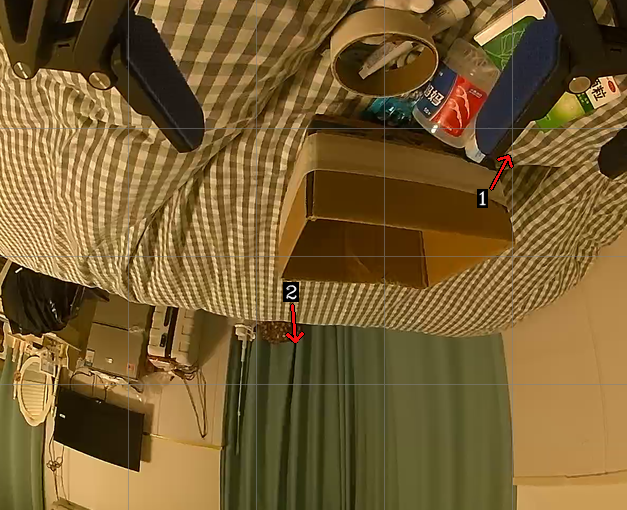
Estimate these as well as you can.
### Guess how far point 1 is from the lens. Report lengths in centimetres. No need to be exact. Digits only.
31

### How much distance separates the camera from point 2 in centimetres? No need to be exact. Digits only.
247

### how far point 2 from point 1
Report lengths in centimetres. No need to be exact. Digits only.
233

